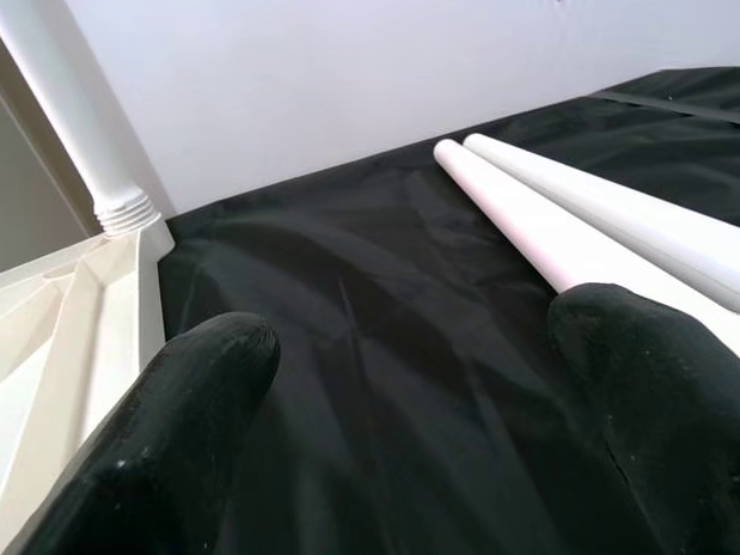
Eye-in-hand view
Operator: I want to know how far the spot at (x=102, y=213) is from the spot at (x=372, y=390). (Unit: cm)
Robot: 37.0cm
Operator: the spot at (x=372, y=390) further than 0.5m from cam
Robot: no
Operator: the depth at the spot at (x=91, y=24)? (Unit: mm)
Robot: 501mm
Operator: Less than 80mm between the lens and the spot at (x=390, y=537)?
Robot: no
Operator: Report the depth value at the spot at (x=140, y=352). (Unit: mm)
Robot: 297mm
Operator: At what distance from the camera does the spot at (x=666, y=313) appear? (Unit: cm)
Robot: 7.6cm
